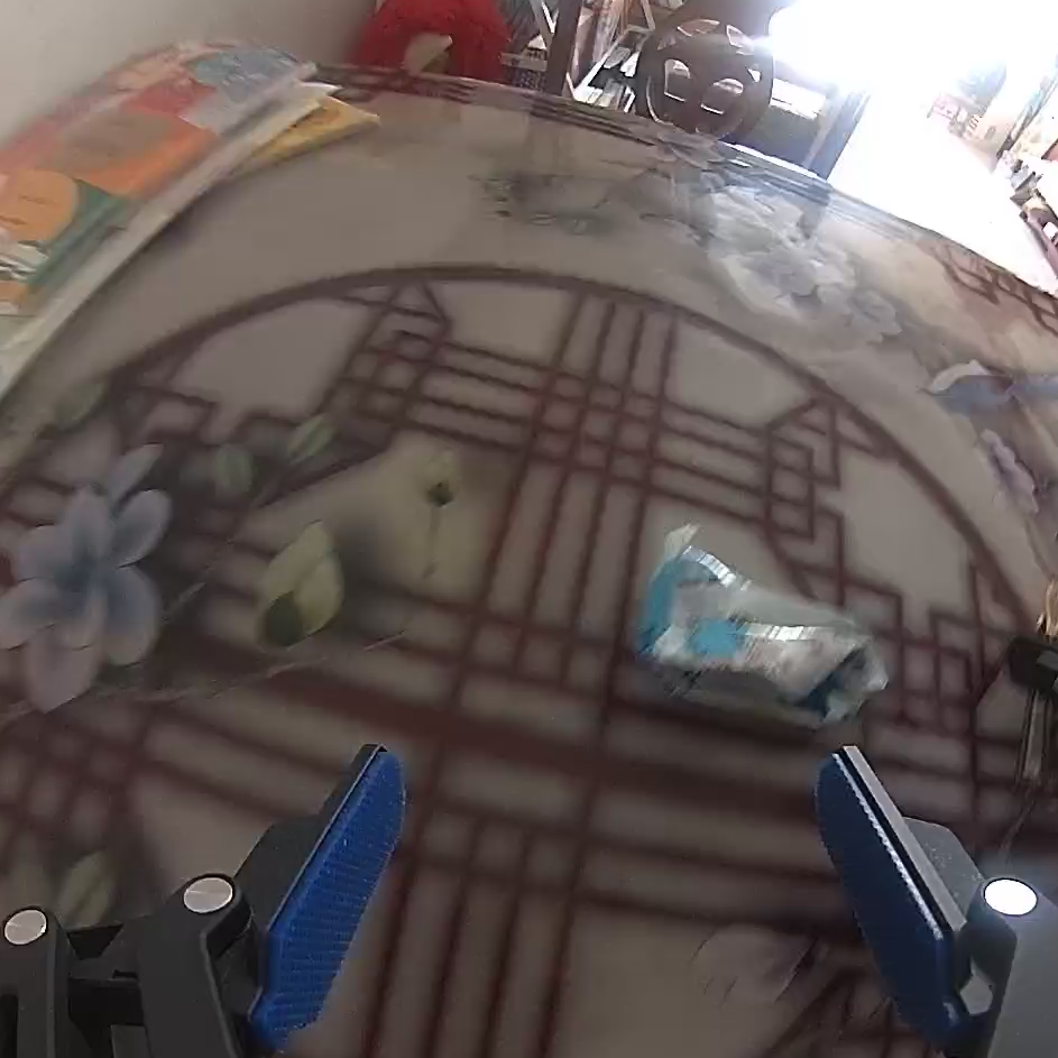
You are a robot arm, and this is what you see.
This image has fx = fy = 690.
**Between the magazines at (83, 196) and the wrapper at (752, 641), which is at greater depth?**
magazines

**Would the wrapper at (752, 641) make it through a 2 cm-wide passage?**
no

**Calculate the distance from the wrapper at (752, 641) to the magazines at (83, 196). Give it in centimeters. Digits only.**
35.6

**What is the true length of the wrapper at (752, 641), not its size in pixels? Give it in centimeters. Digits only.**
7.2

